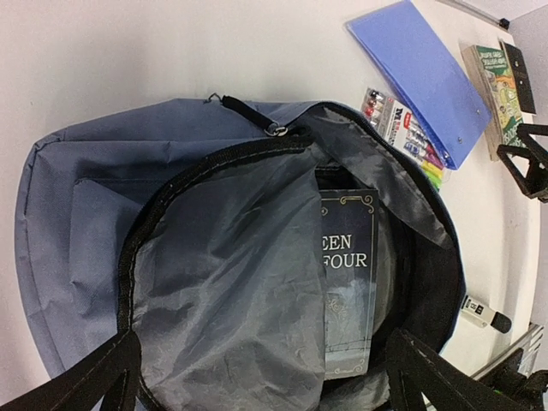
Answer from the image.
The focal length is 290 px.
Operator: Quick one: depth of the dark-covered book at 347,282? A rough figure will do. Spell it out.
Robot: eleven inches
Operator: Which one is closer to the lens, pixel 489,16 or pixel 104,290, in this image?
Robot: pixel 104,290
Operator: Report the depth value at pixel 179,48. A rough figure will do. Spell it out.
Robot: eleven inches
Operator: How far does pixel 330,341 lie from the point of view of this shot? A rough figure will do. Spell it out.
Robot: eleven inches
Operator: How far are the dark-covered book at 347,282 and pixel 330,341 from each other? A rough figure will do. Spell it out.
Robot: three inches
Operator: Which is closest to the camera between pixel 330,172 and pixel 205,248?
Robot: pixel 205,248
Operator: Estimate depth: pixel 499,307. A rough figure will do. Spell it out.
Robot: sixteen inches
